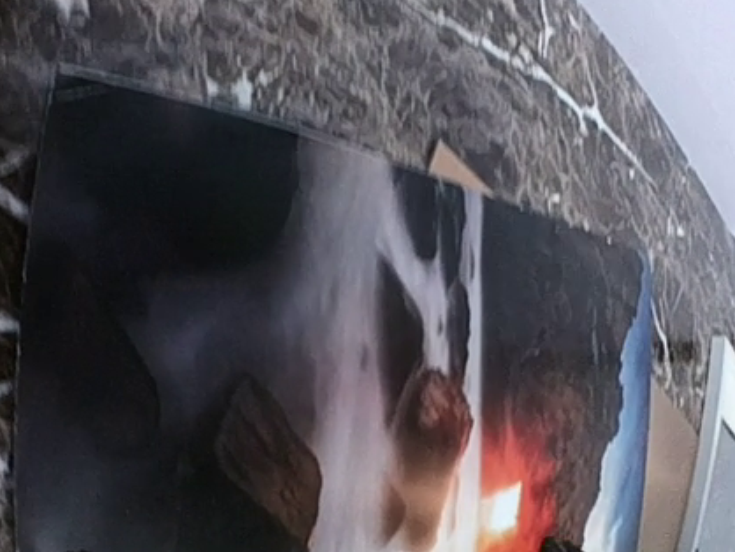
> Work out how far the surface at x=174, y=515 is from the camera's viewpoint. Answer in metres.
0.165 m
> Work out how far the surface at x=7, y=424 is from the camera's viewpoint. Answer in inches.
5.4 in
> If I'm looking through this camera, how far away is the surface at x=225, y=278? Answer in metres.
0.185 m
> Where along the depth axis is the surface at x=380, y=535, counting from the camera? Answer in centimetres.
21.8 cm
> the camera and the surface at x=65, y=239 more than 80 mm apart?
yep
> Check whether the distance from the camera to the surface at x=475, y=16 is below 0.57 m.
yep
